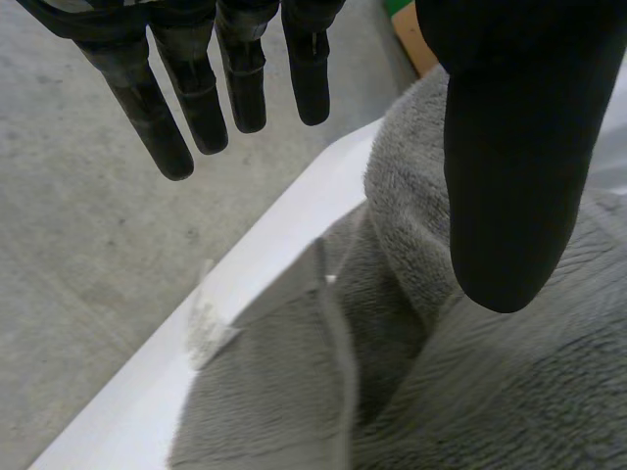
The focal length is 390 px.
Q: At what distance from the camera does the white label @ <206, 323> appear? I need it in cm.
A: 53.7 cm
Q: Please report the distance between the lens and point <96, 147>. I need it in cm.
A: 62.1 cm
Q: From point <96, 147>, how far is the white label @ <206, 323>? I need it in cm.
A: 34.6 cm
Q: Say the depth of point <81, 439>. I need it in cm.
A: 47.5 cm
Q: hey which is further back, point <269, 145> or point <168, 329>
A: point <269, 145>
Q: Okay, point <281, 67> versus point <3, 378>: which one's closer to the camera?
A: point <3, 378>
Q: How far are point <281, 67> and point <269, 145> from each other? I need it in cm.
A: 20.5 cm
